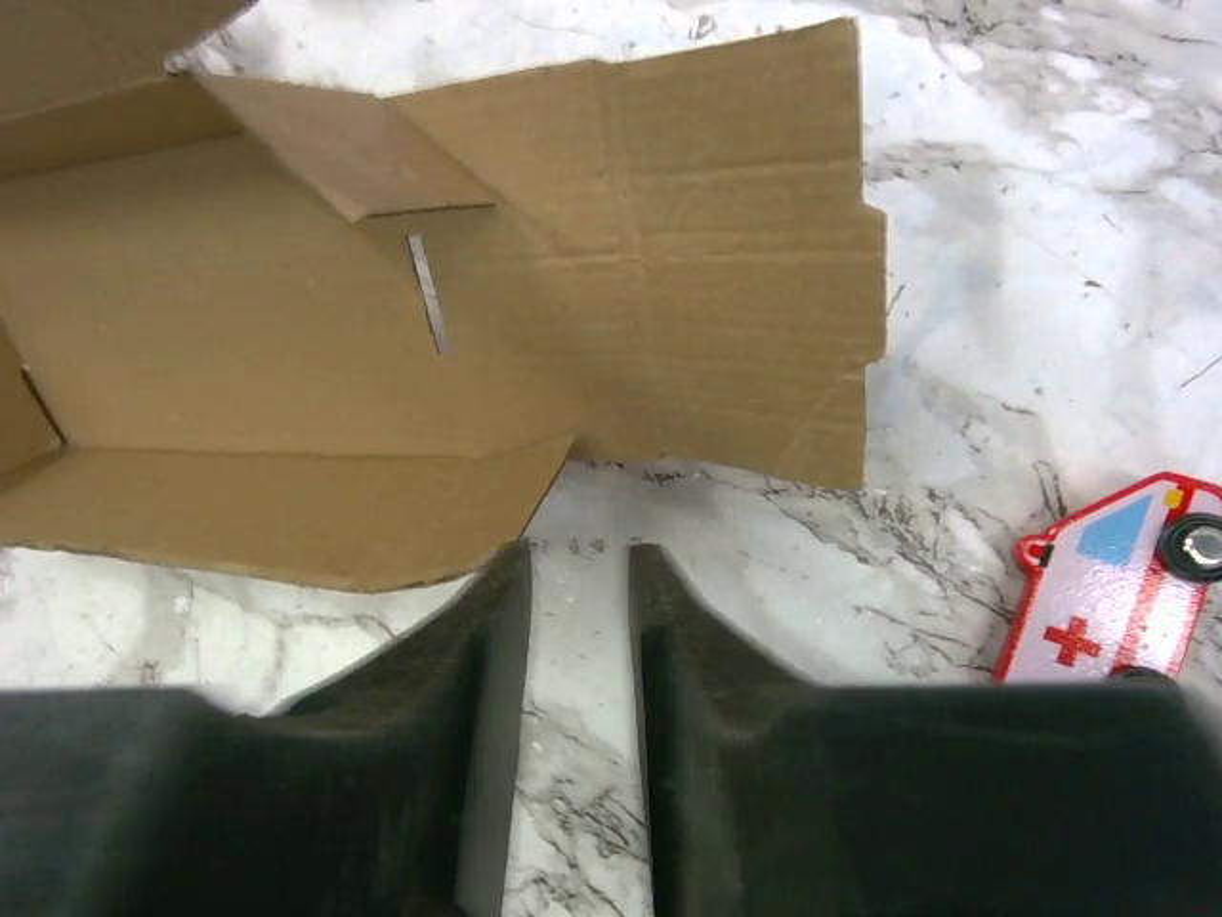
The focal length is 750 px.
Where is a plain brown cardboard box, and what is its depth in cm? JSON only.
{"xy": [231, 396], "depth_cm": 22.6}
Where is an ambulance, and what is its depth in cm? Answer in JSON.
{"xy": [1121, 572], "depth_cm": 18.1}
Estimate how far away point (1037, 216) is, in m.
0.210
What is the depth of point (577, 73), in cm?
14.4
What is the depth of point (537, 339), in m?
0.180
